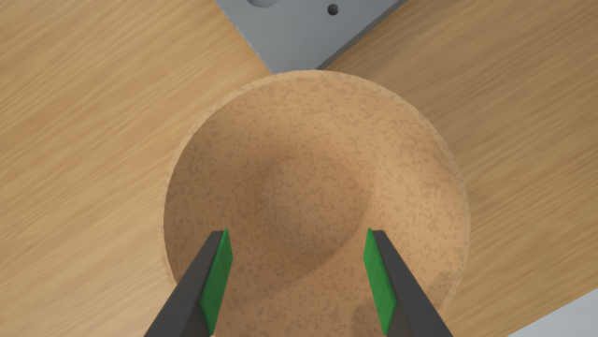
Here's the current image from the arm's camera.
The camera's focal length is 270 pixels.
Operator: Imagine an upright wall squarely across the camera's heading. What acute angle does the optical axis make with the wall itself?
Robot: 4°
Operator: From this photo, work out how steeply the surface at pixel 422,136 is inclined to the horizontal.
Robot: 72°
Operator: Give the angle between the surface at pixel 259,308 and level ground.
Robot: 63°
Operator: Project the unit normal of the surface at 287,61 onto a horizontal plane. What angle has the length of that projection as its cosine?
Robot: 90°
